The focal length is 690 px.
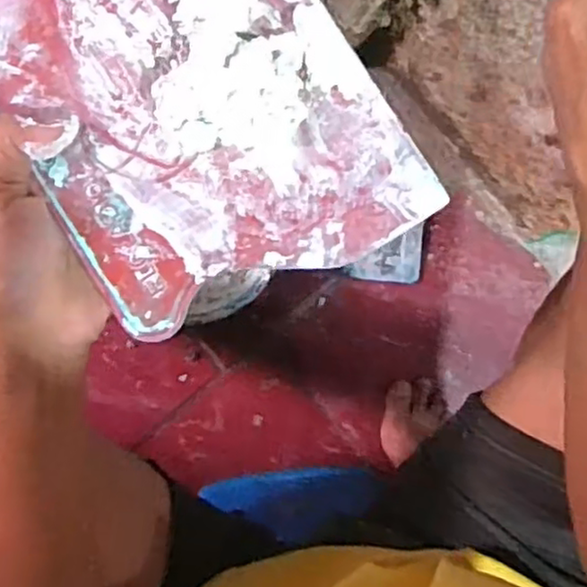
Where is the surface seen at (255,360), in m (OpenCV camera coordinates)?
(-0.044, 0.073, 0.780)

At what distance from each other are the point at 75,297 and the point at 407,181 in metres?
0.147

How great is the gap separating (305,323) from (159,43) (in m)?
0.528

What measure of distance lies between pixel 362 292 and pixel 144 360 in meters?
0.254

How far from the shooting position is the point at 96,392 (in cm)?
74.5

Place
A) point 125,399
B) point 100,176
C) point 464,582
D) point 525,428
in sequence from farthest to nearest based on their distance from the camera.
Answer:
point 125,399 → point 525,428 → point 464,582 → point 100,176

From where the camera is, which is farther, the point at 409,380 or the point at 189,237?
the point at 409,380

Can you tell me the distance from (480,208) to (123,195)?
0.572 meters

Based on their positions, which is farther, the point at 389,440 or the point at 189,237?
the point at 389,440

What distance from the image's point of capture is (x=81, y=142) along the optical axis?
0.912 feet

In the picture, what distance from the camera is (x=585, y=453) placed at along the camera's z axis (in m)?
0.389

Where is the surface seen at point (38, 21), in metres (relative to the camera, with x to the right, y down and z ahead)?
(-0.107, -0.113, 0.273)

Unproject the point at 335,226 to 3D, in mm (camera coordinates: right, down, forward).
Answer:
(17, -29, 290)

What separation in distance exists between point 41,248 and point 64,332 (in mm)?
38

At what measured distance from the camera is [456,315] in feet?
2.600

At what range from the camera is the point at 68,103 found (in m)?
0.276

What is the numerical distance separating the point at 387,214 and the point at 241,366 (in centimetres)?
50.8

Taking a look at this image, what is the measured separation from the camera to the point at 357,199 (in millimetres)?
290

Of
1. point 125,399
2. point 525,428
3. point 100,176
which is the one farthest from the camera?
point 125,399

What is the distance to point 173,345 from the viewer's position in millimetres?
762

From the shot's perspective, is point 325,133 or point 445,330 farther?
point 445,330

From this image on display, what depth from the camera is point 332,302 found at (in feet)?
2.576

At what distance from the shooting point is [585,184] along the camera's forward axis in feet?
1.050
